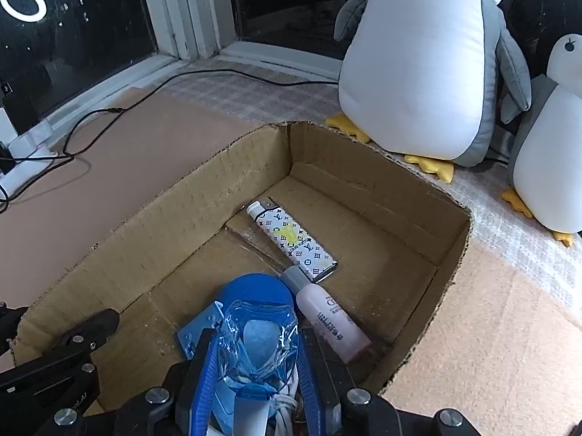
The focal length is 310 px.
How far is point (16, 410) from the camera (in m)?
0.092
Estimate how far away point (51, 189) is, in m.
0.320
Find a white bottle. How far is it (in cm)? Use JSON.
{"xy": [326, 315], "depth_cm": 17.8}
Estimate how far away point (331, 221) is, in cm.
23.9
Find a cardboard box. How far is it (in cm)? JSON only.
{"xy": [396, 234], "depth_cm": 22.4}
